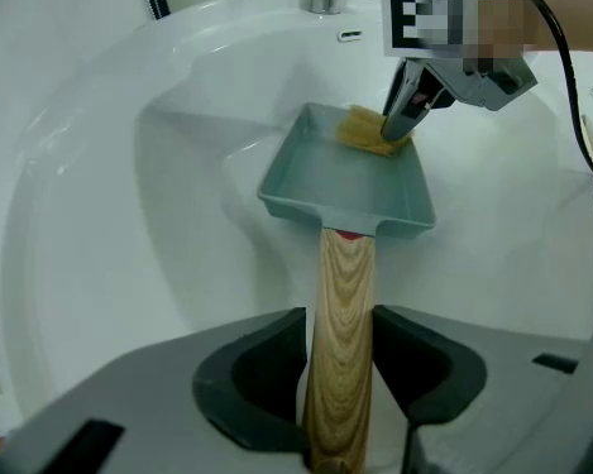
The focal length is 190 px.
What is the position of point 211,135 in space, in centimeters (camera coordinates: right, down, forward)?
(-11.3, -12.6, 22.4)

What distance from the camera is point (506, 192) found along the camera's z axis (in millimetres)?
192

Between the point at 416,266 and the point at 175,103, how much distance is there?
32.2 centimetres

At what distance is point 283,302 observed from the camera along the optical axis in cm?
17.9

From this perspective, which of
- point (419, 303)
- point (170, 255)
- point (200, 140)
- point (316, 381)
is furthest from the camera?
point (200, 140)

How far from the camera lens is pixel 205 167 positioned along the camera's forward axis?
22.4 centimetres

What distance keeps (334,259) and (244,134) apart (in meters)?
0.225

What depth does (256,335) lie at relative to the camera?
7.1 centimetres

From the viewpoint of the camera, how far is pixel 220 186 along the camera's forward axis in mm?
226

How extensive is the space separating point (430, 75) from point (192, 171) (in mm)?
264

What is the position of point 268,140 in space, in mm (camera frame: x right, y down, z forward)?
(-44, -138, 260)

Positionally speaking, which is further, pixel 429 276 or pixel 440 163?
pixel 440 163

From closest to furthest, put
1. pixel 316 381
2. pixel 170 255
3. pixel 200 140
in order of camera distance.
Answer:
1. pixel 316 381
2. pixel 170 255
3. pixel 200 140

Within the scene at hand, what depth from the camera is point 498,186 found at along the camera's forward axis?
197 mm

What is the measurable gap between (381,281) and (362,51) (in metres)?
0.352

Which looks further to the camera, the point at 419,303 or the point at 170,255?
the point at 170,255

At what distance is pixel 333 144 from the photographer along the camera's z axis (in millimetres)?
254

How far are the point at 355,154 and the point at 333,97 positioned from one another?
0.393 feet

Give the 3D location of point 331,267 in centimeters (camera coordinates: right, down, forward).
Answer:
(2.1, 1.9, 11.3)

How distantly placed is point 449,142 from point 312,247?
0.302 metres

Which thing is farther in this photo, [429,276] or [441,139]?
[441,139]

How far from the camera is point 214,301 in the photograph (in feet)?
0.586

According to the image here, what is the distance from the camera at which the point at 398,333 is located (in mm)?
68
